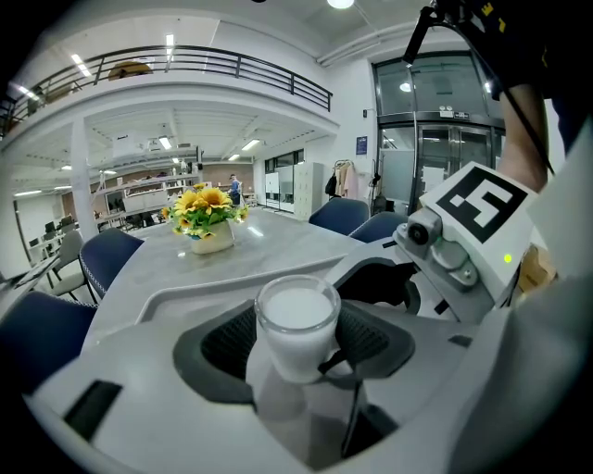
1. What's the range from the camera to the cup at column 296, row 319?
7 centimetres.
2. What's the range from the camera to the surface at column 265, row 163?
536 centimetres.
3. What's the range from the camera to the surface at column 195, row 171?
184 centimetres.
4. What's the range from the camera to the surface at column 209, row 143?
383 centimetres.
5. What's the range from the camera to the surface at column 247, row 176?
568 centimetres.
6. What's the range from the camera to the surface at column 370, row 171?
286 centimetres.
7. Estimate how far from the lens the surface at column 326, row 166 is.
391 centimetres.
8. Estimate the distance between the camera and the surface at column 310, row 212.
430 centimetres.
